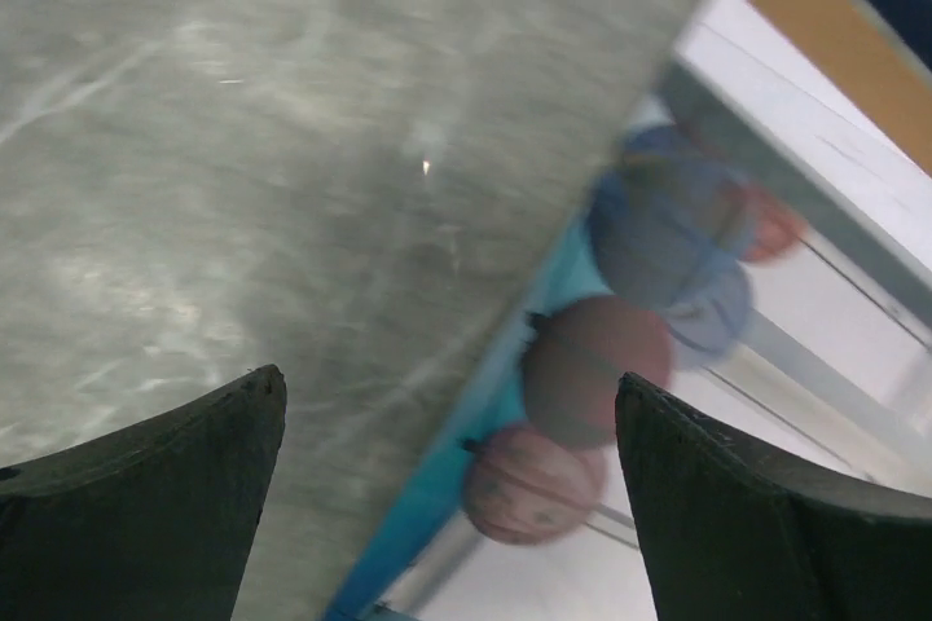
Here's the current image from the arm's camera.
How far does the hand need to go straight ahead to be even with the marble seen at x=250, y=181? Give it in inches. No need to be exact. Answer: Approx. 2 in.
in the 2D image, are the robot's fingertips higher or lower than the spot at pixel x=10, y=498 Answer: Higher.
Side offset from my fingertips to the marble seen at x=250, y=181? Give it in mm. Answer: 63 mm to the left.
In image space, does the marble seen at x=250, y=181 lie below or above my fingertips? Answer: Above.
